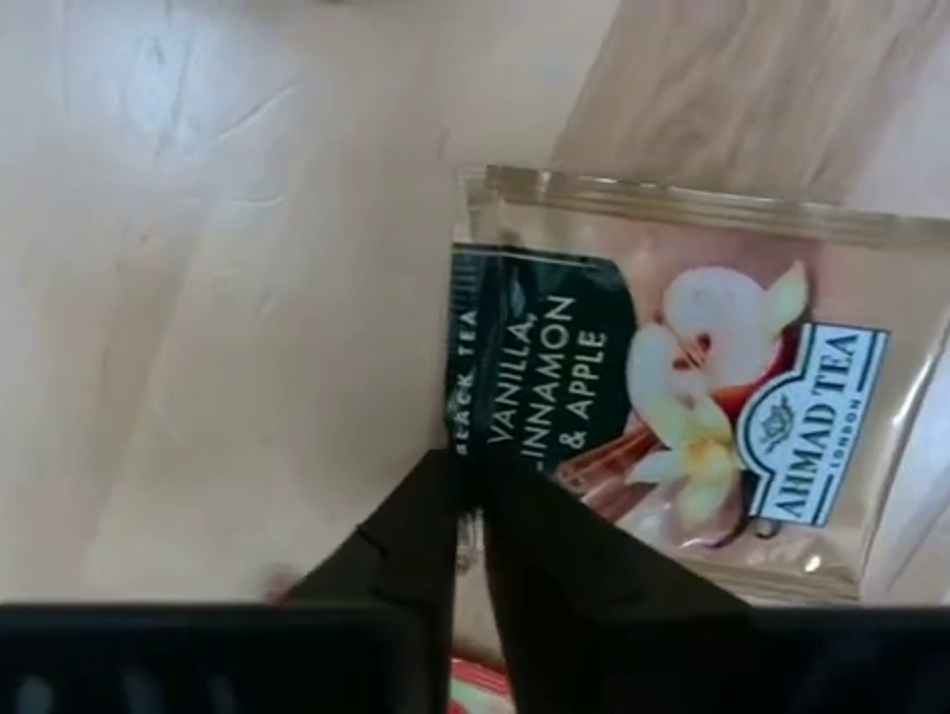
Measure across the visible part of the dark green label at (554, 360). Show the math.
Real size ≈ 2.6 cm
Edges: (449, 355), (623, 364)
Apparent size = sqrt((623 - 449)^2 + (364 - 355)^2) = 174 px
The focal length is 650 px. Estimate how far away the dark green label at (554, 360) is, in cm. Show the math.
Depth = focal length * real size / apparent size = 650 * 2.6 / 174 = 9.7 cm
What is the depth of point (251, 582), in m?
0.107
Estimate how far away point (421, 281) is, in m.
0.094
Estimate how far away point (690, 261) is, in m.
0.095
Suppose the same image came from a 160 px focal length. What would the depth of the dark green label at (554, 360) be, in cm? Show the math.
Depth = focal length * real size / apparent size = 160 * 2.6 / 174 = 2.4 cm
